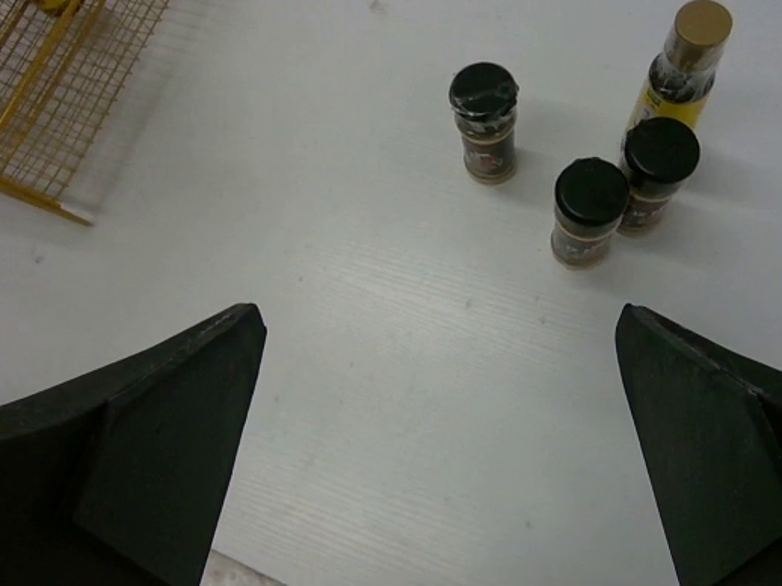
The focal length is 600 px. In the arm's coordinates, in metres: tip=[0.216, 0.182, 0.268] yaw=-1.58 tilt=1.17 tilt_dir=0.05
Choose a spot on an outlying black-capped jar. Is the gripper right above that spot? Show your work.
Outlying black-capped jar: pixel (482, 95)
Spot straight below the gripper: (499, 384)
Offset right in the image ≈ 0.002 m
Offset up in the image ≈ 0.161 m
Image right, in the arm's axes = (cos(yaw), sin(yaw)) = (cos(-1.58), sin(-1.58)) = (-0.009, -1.000)
Image up, in the arm's axes = (-sin(yaw), cos(yaw)) = (1.000, -0.009)
Move = offset right × image right + offset up × image up = 0.002 × (-0.009, -1.000) + 0.161 × (1.000, -0.009) = (0.161, -0.003) m
New position = tip + move = (0.216, 0.182) + (0.161, -0.003) = (0.377, 0.179) m
Length of the move = √(0.161² + (-0.003)²) = 0.161 m
Lined up (within 0.02 m)? 0.161 ≥ 0.02, so no
